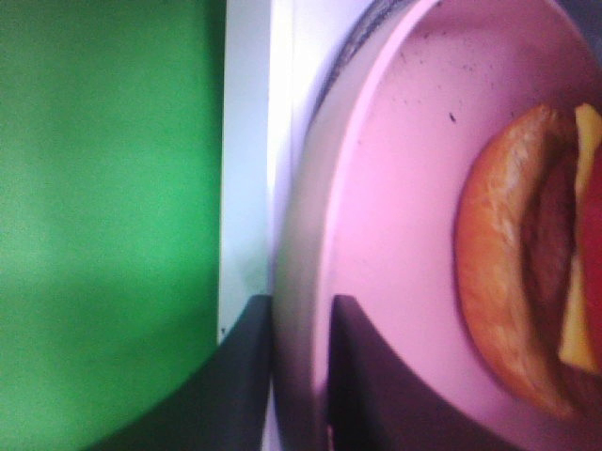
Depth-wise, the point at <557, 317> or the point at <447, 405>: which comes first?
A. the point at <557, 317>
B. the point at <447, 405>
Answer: B. the point at <447, 405>
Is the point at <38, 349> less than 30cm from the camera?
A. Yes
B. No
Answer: A. Yes
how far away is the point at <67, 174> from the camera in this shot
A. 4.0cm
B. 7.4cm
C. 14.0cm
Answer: C. 14.0cm
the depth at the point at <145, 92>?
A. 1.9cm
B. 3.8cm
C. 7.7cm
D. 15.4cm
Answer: D. 15.4cm
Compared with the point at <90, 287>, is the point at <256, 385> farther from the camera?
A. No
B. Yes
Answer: A. No
